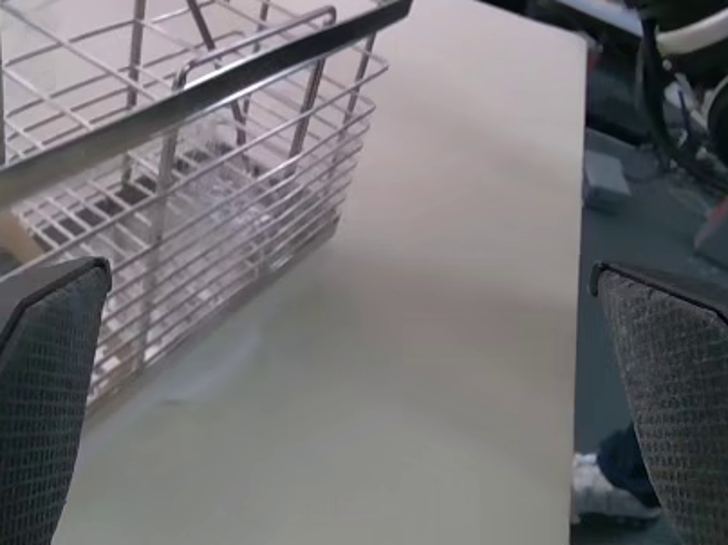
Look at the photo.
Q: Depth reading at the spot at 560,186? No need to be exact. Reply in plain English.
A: Approximately 475 millimetres.
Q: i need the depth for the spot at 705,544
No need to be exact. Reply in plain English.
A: 84 millimetres or so.
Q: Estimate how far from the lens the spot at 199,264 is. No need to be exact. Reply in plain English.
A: Its depth is about 272 millimetres.
